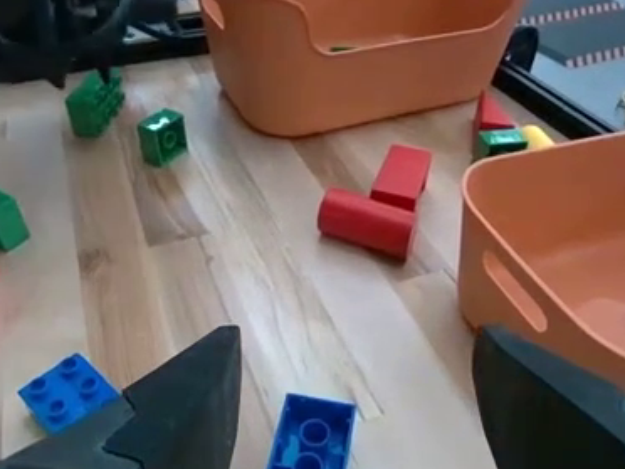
depth of point (496, 392):
9.2cm
measured distance point (378, 342) to point (298, 333):
4.5cm
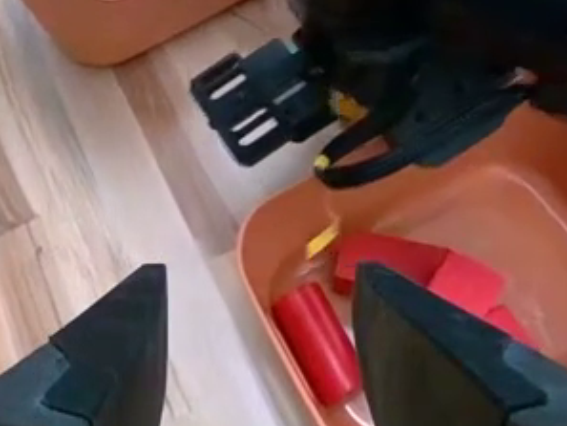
depth of point (31, 375):
6.4cm
measured distance point (220, 218) to point (125, 37):
14.7cm
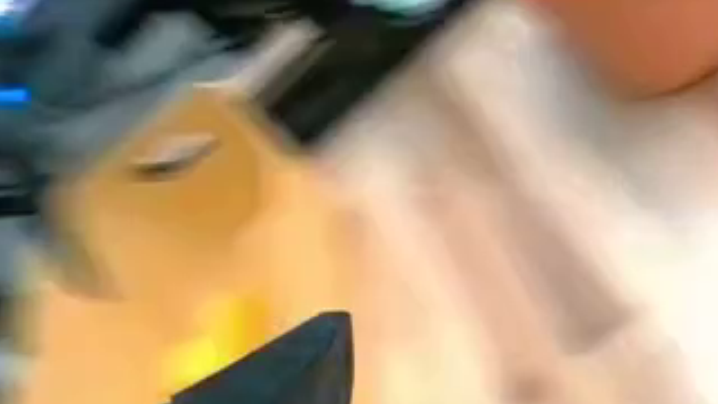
depth of point (418, 169):
50.9cm
measured distance point (526, 265) to point (494, 41):
18.4cm
